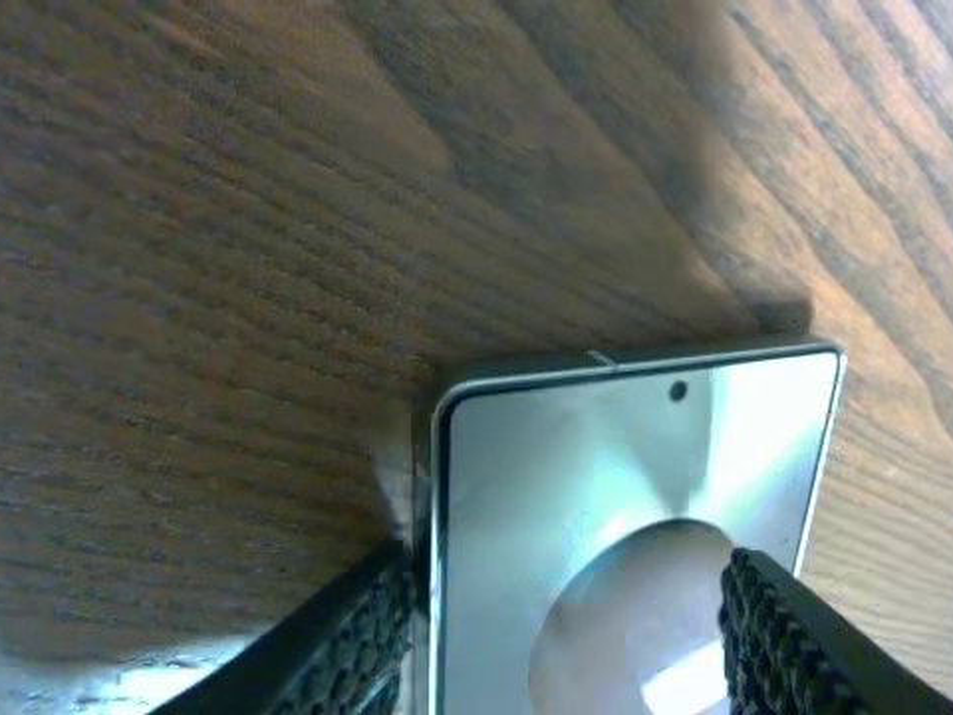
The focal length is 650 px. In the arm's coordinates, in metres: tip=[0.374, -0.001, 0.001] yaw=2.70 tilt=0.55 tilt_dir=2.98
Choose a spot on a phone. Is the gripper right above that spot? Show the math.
Phone: pixel (622, 447)
Spot straight below the gripper: (541, 564)
Gap right in the picture ≈ 0.014 m
Gap up in the picture ≈ 0.018 m
Picture right, in the arm's axes = (cos(yaw), sin(yaw)) = (cos(2.70), sin(2.70)) = (-0.904, 0.427)
Picture up, in the arm's axes = (-sin(yaw), cos(yaw)) = (-0.427, -0.904)
Move = gap right × picture right + gap up × picture up = 0.014 × (-0.904, 0.427) + 0.018 × (-0.427, -0.904) = (-0.020, -0.010) m
Goal = tip + move = (0.374, -0.001) + (-0.020, -0.010) = (0.354, -0.011) m
Length of the move = √((-0.020)² + (-0.010)²) = 0.022 m
Lined up (within 0.02 m)? 0.022 ≥ 0.02, so no
